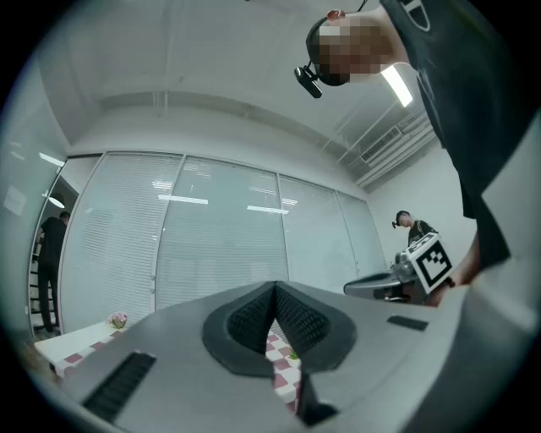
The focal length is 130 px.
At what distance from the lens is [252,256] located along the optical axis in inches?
41.34

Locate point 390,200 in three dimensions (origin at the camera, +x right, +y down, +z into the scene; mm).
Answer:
(2402, -336, 2031)

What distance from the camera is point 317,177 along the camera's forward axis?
186.6 centimetres

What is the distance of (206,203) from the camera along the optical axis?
1.064 metres

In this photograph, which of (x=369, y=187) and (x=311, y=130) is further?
(x=369, y=187)

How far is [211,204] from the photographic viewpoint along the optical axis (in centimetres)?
108.1

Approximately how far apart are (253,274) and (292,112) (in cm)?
229.3

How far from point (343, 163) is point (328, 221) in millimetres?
1817

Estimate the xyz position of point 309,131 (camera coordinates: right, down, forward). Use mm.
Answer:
(694, -1578, 2028)

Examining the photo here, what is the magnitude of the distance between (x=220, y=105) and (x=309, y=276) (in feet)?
8.869

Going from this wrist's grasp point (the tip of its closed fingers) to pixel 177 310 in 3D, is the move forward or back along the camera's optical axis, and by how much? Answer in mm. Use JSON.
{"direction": "back", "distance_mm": 50}

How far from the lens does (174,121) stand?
48.12 inches

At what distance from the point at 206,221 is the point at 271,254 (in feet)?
2.095

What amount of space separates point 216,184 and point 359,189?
108.56 inches

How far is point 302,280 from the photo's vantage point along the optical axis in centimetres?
114.3

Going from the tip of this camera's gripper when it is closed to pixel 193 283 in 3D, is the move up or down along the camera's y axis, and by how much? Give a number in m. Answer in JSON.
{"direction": "down", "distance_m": 0.438}

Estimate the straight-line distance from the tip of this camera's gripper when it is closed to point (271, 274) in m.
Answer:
1.044

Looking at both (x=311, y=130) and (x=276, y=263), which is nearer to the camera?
(x=276, y=263)

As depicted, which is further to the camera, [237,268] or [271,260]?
[271,260]

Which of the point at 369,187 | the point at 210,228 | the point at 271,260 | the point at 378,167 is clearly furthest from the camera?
the point at 369,187

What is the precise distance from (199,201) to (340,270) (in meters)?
1.707

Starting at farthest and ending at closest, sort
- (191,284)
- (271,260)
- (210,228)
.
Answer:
(271,260)
(210,228)
(191,284)

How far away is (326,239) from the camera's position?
1.472 m

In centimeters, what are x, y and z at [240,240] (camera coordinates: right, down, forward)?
(-27.0, 20.0, 106.4)

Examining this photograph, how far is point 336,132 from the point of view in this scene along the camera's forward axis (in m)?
1.924

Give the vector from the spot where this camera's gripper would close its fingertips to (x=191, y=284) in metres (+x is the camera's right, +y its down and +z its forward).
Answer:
(-0.601, 0.443, 0.674)

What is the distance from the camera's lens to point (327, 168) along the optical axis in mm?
2119
